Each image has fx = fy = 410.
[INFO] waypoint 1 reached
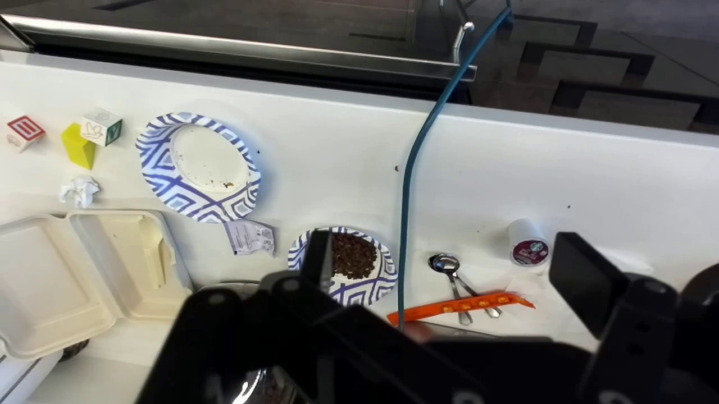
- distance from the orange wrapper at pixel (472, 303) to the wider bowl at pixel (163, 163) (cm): 46
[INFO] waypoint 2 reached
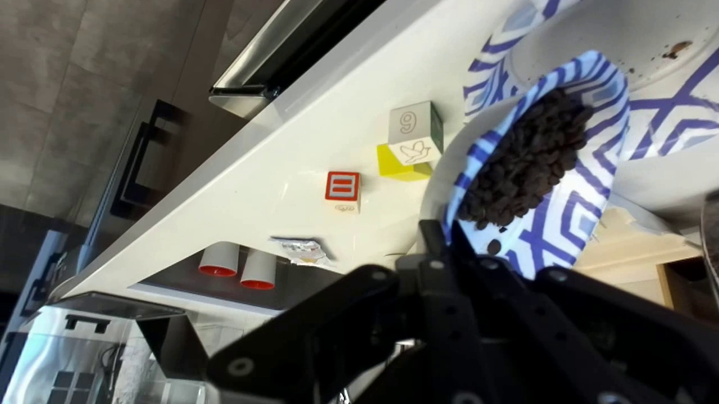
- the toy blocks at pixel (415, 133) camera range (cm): 27
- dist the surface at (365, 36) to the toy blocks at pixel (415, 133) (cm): 7
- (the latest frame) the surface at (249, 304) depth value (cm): 114
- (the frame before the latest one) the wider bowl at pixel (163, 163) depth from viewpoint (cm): 52
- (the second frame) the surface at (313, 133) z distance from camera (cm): 32
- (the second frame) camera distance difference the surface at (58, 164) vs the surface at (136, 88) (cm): 60
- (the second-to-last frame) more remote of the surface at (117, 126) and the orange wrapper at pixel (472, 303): orange wrapper at pixel (472, 303)
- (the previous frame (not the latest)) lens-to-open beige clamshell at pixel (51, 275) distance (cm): 64
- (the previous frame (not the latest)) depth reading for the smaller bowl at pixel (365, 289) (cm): 59
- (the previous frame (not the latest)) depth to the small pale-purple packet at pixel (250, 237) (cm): 59
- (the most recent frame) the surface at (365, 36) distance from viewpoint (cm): 25
